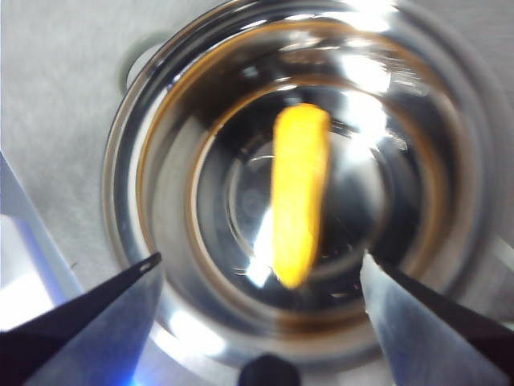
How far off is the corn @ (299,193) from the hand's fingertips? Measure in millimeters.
The Euclidean distance from the gripper fingertips to the corn @ (299,193) is 115 mm.
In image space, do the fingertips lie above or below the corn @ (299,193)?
The fingertips appear below the corn @ (299,193) in the frame.
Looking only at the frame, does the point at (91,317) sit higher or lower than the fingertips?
The point at (91,317) is lower in the frame.
